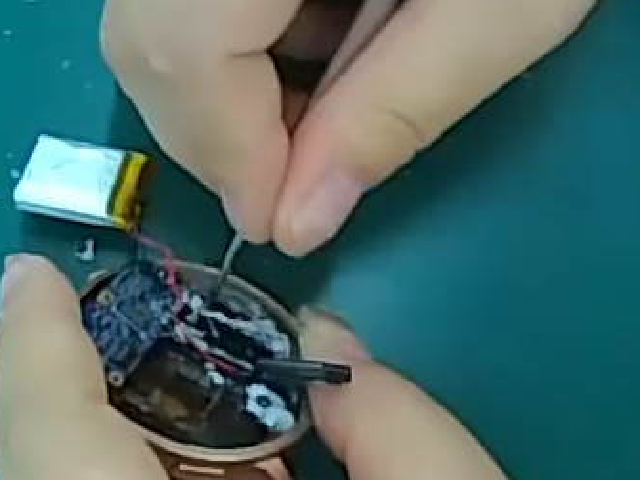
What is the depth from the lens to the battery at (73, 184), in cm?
21.0
